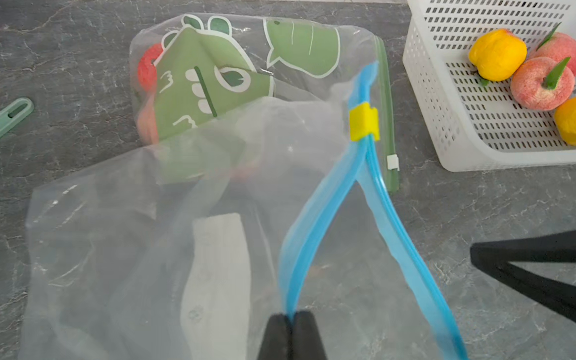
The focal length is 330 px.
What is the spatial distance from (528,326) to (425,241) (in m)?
0.13

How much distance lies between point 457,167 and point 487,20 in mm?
250

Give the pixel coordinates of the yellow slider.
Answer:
(363, 122)

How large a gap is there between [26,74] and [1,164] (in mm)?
119

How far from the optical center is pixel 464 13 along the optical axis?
0.49 m

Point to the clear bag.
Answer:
[121,262]

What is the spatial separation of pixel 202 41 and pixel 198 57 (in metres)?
0.03

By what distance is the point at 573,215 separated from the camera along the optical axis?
467 mm

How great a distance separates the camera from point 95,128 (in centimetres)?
39.5

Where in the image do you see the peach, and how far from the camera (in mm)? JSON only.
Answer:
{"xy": [542, 82], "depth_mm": 472}

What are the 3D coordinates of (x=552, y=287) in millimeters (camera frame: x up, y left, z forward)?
(-46, -123, 163)

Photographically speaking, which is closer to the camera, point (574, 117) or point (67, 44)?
point (67, 44)

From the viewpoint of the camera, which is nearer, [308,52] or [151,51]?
[151,51]

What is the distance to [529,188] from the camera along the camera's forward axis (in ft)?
1.55

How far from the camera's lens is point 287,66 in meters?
0.38

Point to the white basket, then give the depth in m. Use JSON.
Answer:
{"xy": [466, 128], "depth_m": 0.357}

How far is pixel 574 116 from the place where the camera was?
0.47 m

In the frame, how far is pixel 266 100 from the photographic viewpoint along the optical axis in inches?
14.13

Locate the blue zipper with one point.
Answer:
(316, 212)

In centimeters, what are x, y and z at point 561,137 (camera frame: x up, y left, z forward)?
(6.2, -40.8, 50.2)

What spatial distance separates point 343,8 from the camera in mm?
554

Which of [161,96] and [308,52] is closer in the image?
[161,96]
